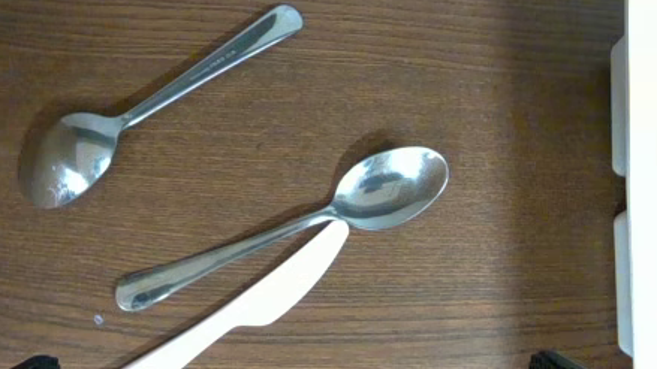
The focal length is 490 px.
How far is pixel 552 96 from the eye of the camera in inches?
12.04

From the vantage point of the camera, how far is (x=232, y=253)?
26.9 centimetres

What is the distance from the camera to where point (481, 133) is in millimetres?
297

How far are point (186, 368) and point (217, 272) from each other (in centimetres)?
5.5

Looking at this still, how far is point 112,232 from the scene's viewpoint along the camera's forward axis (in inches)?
10.43

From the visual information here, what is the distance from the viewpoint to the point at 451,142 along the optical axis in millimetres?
294

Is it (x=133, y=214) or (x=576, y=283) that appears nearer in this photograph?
(x=133, y=214)

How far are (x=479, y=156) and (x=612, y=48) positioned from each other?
0.10 m

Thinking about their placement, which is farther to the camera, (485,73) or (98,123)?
(485,73)

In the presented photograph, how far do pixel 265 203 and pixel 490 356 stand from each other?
0.507 ft

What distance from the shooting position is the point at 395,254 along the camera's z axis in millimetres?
280

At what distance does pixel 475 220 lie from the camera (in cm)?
28.8

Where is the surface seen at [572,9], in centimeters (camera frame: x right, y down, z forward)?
(15.1, -10.9, 31.7)

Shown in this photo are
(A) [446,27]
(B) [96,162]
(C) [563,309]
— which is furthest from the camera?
(A) [446,27]

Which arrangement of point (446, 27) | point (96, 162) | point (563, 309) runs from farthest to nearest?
point (446, 27), point (563, 309), point (96, 162)

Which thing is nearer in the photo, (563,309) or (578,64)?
(563,309)

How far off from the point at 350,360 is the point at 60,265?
171 mm

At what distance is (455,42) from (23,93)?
0.845 ft

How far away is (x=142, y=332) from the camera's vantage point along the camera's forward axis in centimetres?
25.8

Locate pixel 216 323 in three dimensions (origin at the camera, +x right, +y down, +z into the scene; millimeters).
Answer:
(-62, 77, 261)

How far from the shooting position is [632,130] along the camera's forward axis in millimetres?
247

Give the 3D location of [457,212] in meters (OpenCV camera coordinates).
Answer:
(0.074, 0.017, 0.288)

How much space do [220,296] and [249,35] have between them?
153 millimetres
